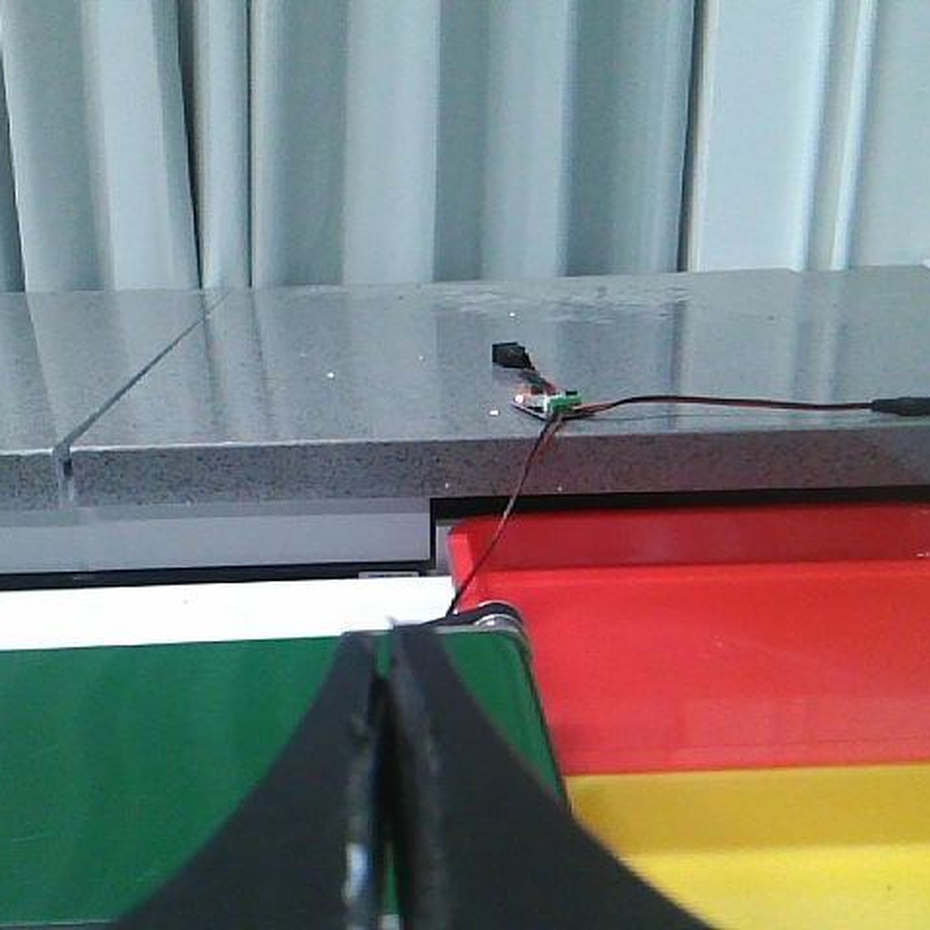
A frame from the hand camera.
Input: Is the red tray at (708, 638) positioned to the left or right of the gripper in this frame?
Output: To line up with the red tray at (708, 638), the gripper must shift right.
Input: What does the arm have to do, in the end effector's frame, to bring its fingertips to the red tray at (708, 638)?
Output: The fingertips will meet the red tray at (708, 638) after a gripper-frame move of 17.4 cm right, 21.1 cm down and 35.4 cm forward.
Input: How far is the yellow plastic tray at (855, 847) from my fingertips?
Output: Right now, the yellow plastic tray at (855, 847) is 33.4 cm from the gripper tips.
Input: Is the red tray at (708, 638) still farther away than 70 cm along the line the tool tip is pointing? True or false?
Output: False.
